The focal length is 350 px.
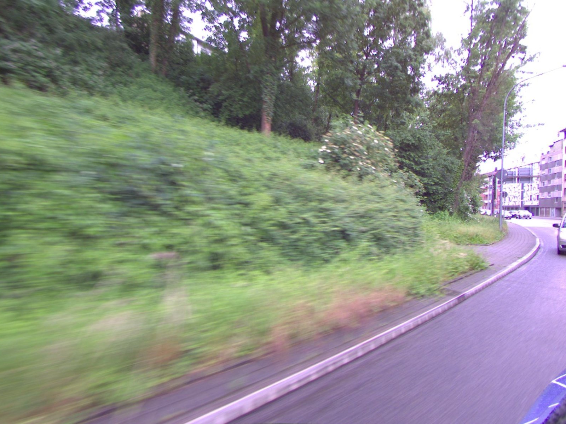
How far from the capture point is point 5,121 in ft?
14.9

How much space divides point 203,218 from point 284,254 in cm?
155

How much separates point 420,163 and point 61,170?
70.8 ft

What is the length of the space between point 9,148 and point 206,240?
96.1 inches

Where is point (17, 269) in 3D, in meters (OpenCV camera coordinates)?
(-2.48, 0.52, 3.27)

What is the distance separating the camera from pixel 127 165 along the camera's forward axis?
14.4 feet

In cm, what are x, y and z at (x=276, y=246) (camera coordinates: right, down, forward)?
(-10, 48, 510)

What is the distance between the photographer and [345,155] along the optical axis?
44.8ft

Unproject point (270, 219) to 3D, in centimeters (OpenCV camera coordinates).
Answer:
(-21, 12, 577)

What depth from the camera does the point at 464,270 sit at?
25.6ft

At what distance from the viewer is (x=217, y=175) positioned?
19.8 feet

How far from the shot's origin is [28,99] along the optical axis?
5317mm

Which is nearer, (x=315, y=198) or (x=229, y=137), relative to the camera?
(x=315, y=198)

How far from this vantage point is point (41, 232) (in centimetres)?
363

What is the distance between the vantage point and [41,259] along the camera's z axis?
139 inches

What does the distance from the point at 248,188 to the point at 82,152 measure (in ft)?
8.58

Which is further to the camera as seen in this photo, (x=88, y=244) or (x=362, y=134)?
(x=362, y=134)

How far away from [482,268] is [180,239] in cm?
725

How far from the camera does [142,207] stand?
14.6 ft

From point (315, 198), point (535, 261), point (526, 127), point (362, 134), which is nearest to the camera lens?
point (315, 198)

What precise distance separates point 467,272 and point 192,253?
246 inches

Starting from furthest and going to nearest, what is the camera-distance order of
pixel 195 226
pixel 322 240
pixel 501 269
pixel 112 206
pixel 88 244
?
pixel 501 269 → pixel 322 240 → pixel 195 226 → pixel 112 206 → pixel 88 244

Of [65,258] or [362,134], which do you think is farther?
[362,134]
